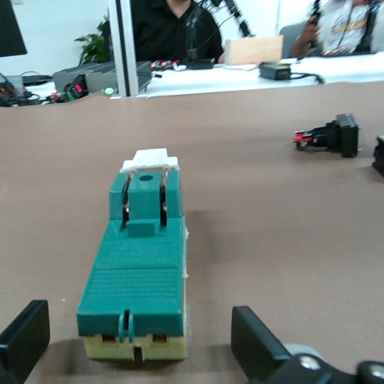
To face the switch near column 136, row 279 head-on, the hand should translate 0in left and 1in up.
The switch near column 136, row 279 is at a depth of 5in.
